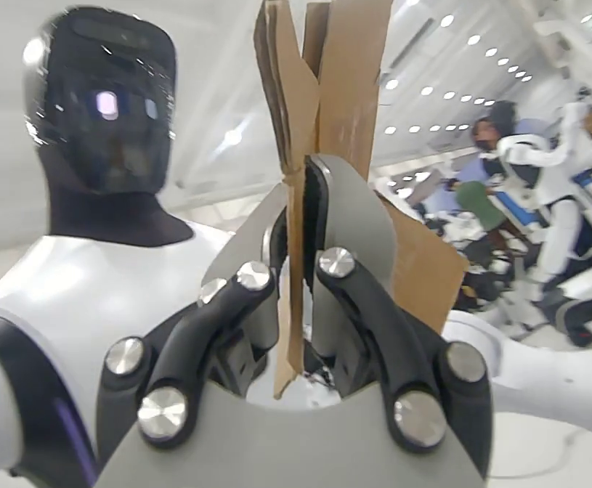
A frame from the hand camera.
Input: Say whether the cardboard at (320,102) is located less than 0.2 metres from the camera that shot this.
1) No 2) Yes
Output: 2
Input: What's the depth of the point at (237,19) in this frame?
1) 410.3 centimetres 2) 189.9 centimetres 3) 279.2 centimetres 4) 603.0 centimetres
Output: 1
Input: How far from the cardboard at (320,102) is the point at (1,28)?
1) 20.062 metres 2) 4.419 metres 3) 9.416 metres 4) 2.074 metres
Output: 2
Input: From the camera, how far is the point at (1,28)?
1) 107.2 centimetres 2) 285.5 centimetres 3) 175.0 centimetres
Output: 2
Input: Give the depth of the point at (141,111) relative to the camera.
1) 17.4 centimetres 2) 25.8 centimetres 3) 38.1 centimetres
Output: 3
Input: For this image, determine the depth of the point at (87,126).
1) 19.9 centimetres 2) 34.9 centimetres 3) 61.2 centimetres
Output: 2
